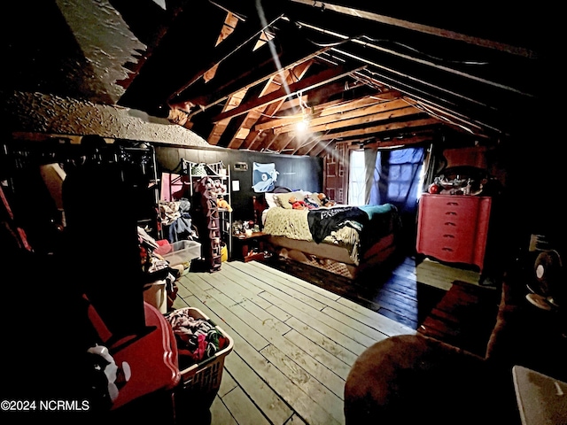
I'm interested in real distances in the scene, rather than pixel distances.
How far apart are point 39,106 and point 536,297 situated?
513 centimetres

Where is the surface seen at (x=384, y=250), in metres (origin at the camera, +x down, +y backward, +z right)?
(0.75, -4.28, 2.02)

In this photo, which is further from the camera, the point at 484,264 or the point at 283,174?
the point at 283,174

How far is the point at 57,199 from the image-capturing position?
1713 mm

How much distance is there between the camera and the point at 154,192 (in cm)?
300

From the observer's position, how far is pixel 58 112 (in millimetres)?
2775

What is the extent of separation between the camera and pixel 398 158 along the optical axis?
544 centimetres

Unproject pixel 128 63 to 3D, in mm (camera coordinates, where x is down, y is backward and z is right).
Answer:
(-1305, -1881, -1360)

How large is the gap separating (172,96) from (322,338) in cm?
333

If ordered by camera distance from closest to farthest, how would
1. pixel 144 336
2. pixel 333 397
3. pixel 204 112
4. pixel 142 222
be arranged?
1. pixel 144 336
2. pixel 333 397
3. pixel 142 222
4. pixel 204 112

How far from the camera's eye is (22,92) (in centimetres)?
253

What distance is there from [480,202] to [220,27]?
4.32 meters

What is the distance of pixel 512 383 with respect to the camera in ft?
2.61

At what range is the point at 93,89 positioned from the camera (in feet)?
8.45

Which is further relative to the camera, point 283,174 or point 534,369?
point 283,174

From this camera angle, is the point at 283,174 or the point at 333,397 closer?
the point at 333,397

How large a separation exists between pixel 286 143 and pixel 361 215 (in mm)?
2798

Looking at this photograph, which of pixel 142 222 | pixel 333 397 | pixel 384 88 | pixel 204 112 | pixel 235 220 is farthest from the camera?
pixel 235 220

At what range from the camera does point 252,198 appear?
16.8 feet

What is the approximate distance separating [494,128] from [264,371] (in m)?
3.88

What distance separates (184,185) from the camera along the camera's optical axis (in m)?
4.15

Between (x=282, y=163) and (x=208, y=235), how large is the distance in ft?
9.11

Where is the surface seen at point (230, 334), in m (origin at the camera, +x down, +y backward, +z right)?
(1.31, -2.30, -0.56)
